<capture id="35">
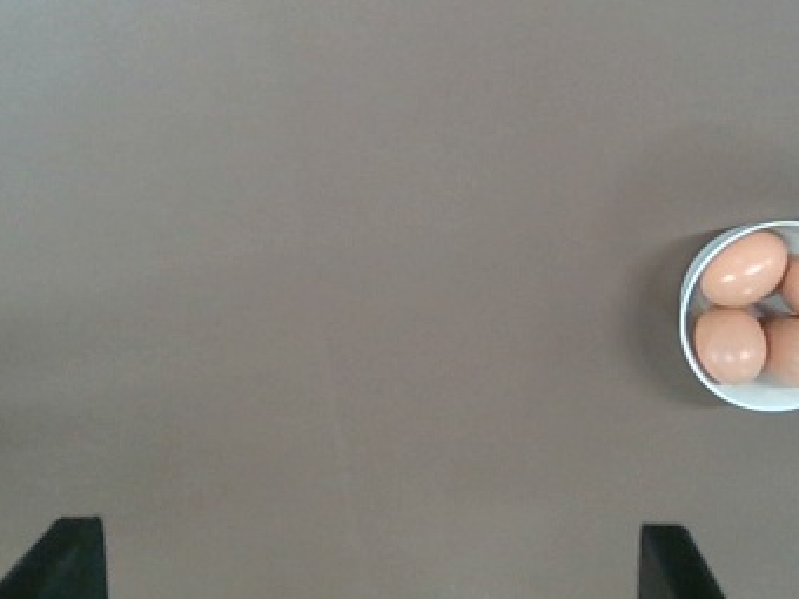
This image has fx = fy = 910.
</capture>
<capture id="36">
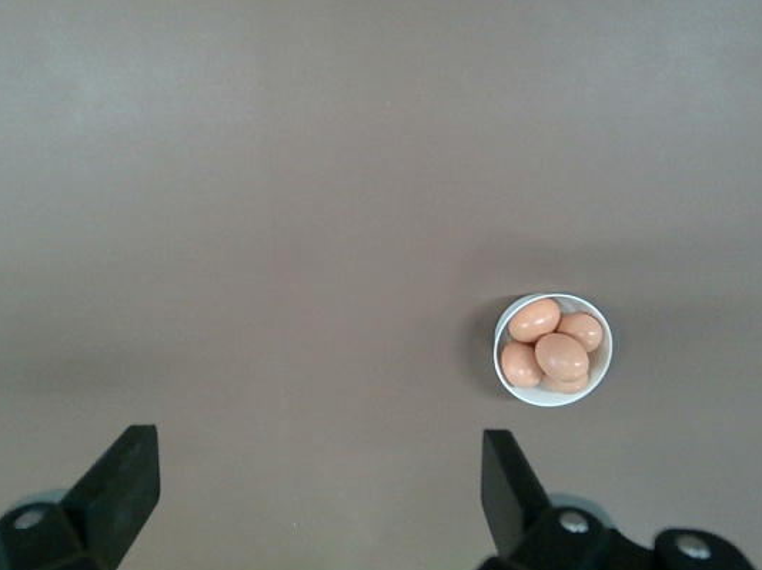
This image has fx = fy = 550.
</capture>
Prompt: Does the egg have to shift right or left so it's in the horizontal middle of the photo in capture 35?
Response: left

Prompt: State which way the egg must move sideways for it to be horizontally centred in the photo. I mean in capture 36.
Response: left

